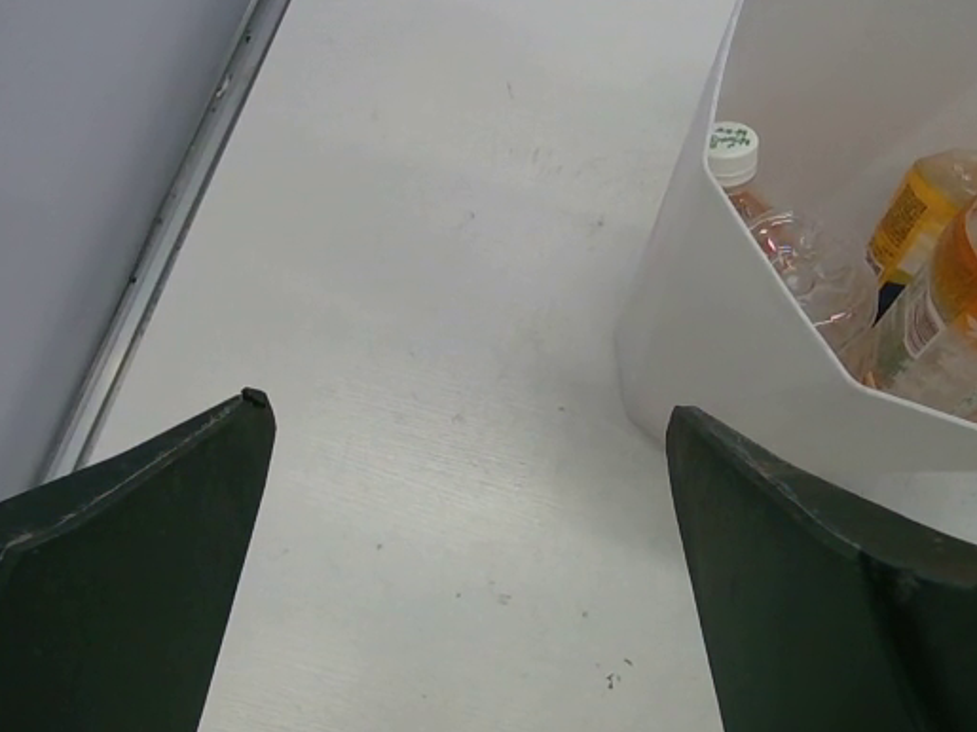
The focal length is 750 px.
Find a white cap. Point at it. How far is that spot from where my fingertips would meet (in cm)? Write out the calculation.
Where the fingertips would meet: pixel (466, 418), depth ≈ 14.9 cm
White cap: pixel (733, 143), depth ≈ 32.4 cm
Forward = object depth − fingertip depth = 32.4 − 14.9 = 17.5 cm
Right of the fingertips ≈ 11.0 cm
Down from the fingertips ≈ -10.0 cm
Total distance = √(forward² + right² + down²) = √(17.5² + 11.0² + (-10.0)²) = 23.0 cm
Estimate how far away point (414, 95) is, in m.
0.581
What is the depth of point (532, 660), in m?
0.461
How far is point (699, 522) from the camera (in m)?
0.127
